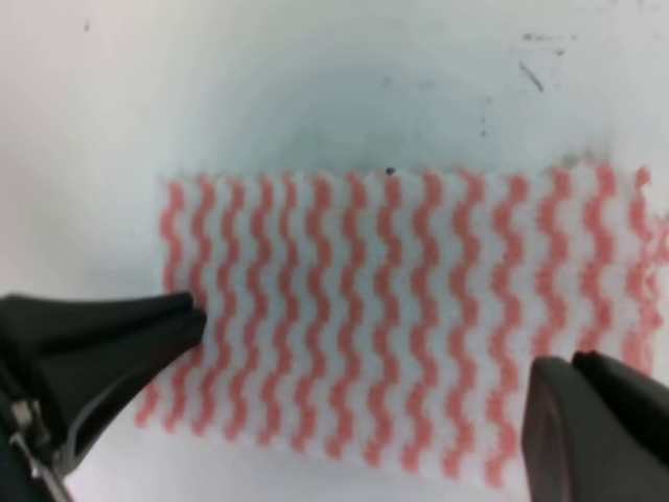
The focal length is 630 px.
Question: Please identify which of the spot at <402, 165> and the spot at <29, 76> is nearest the camera.
Answer: spot at <402, 165>

Question: What's the camera depth reading for the spot at <214, 177>? I need it in centimetres. No need to be exact. Digits only.
Answer: 27

Question: ok so the spot at <250, 177> and the spot at <87, 311>, which one is further away from the camera in this shot
Answer: spot at <250, 177>

Question: 10 centimeters: is the spot at <450, 313> farther than that from the camera? Reply YES or NO.
Answer: YES.

Question: the depth at the spot at <379, 229>? I need it in centimetres. No need to be exact. Digits only.
Answer: 24

Question: Based on this photo, what's the distance between the spot at <214, 177> and the spot at <87, 311>? I need it in centimetres. No need to be exact. Digits only.
Answer: 8

